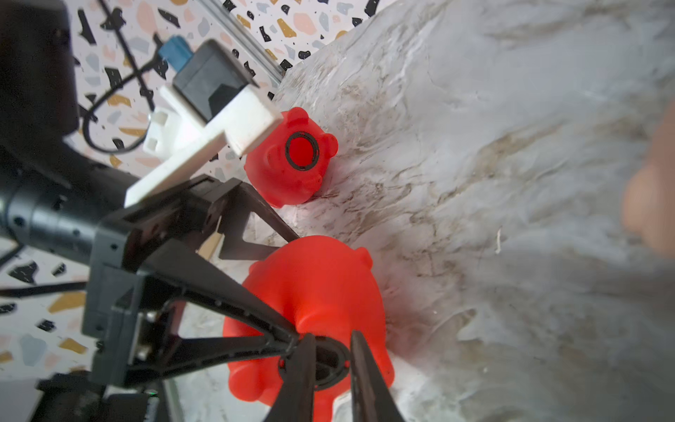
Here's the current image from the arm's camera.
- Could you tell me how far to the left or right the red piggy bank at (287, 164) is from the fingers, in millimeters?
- Approximately 56 millimeters to the left.
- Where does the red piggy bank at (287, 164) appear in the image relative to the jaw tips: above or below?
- In the image, the red piggy bank at (287, 164) is above the jaw tips.
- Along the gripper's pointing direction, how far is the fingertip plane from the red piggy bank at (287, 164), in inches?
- Still 8.2 inches.
